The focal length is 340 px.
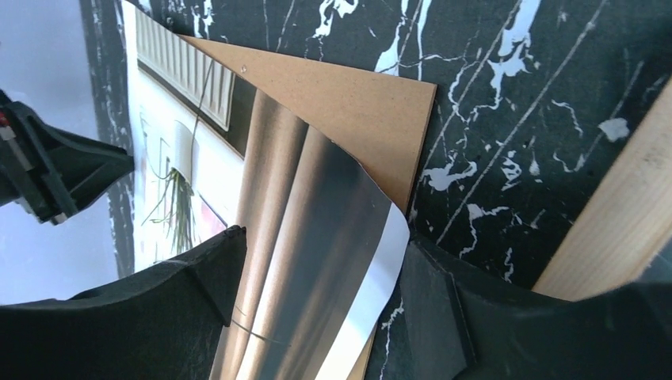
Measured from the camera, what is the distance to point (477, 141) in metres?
0.123

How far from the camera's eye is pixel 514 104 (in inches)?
4.43

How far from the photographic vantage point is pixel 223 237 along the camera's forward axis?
12.6cm

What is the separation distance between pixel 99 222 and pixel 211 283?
0.489 m

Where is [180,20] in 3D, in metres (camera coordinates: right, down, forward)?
(-0.111, -0.123, 0.242)

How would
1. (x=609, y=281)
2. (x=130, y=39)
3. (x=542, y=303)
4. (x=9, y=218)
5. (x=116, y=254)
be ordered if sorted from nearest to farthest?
(x=542, y=303), (x=609, y=281), (x=130, y=39), (x=9, y=218), (x=116, y=254)

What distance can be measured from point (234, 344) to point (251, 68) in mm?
219

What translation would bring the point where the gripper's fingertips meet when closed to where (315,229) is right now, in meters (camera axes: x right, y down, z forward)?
(-0.003, 0.002, 0.037)

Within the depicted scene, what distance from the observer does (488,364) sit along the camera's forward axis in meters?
0.063

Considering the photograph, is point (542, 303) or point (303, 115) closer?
point (542, 303)

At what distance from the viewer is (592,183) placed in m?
0.103

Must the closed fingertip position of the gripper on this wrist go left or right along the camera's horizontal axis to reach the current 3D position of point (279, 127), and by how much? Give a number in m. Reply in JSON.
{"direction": "left", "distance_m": 0.023}

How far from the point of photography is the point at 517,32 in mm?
108

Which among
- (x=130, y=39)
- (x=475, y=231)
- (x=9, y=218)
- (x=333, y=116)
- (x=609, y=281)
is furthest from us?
(x=9, y=218)

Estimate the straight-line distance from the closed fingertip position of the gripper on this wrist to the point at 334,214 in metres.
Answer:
0.027

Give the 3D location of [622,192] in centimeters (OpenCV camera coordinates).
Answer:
(6.9, 0.0, 8.2)

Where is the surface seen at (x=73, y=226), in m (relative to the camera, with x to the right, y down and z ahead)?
(-0.363, 0.046, 0.469)

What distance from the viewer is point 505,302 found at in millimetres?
65

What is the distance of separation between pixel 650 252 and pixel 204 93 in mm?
236

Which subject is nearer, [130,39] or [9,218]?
[130,39]

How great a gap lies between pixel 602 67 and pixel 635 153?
31 mm

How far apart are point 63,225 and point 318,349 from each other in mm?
441

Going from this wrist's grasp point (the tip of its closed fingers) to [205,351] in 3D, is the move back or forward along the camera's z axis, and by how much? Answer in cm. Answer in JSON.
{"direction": "back", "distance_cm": 4.5}

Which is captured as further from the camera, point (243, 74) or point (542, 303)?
point (243, 74)

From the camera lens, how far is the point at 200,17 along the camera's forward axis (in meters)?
0.225

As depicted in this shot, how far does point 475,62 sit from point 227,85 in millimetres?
149

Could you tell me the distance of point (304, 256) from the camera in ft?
0.650
